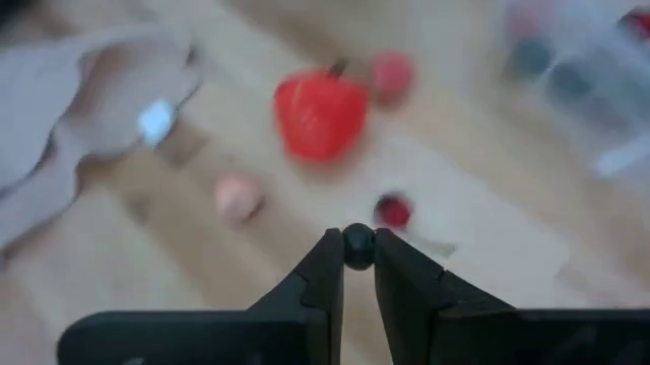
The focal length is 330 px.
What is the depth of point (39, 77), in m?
0.27
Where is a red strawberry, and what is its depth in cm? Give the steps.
Location: (320, 114)
Edges: (274, 97), (360, 134)
Size in the image = sqrt((360 - 274)**2 + (134 - 97)**2) = 94 px
Real size ~ 5.7 cm
Depth = focal length * real size / size in the image = 330 * 5.7 / 94 = 20.0 cm
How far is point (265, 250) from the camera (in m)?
0.21
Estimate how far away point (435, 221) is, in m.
0.21
